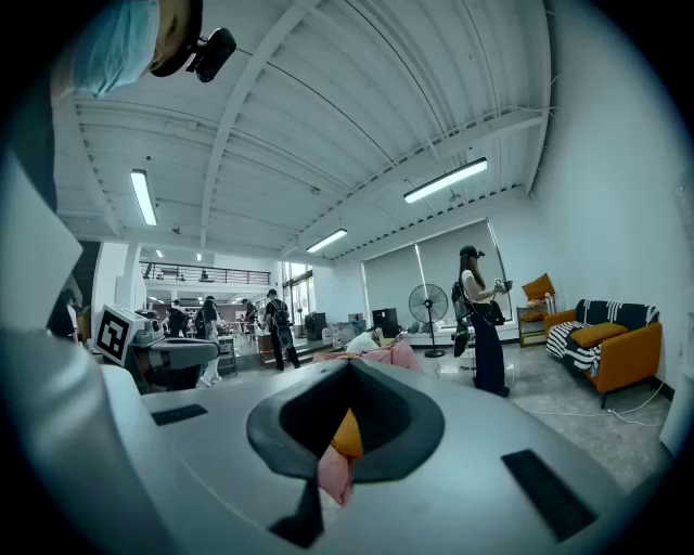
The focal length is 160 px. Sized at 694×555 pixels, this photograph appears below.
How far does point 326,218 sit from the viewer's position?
2.969m

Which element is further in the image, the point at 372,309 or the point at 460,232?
the point at 372,309

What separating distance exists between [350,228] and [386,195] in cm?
125.0

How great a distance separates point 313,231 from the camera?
10.860 feet

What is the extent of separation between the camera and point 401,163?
1.908 m

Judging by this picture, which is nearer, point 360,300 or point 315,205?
point 315,205

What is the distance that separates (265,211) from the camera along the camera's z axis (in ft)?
8.582

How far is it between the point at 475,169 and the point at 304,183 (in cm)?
232.9

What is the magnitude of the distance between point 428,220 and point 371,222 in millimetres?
1442

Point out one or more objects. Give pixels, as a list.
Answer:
- pillow (349, 434)

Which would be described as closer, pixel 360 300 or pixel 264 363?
pixel 264 363

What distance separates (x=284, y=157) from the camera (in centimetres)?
164.2

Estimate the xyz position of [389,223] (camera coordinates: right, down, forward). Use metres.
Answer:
(0.953, -1.298, 3.660)

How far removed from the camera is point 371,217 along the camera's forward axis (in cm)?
331.6

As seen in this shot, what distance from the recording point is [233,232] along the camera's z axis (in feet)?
9.922

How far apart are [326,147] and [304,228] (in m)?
1.979

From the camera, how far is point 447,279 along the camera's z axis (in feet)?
11.336

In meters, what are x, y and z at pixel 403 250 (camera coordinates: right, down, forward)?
(1.477, -0.761, 4.246)
